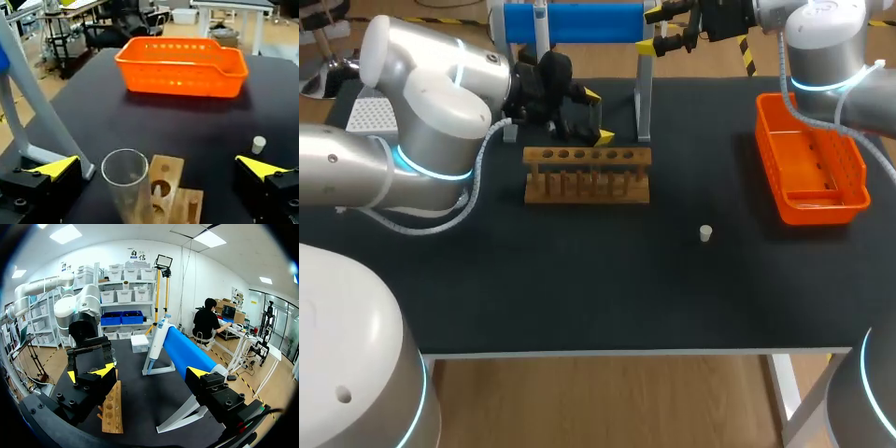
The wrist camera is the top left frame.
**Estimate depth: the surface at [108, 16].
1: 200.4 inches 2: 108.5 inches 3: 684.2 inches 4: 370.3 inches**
2

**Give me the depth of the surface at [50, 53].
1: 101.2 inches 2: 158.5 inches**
1

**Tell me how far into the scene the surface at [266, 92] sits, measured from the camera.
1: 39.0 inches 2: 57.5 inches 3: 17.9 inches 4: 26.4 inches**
3

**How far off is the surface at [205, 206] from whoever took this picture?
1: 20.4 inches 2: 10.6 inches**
2

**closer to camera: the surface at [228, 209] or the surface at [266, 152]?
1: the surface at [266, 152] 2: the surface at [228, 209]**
2

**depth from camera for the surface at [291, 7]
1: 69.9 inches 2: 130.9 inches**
2

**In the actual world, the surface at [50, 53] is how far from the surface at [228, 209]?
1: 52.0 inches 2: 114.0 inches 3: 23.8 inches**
2

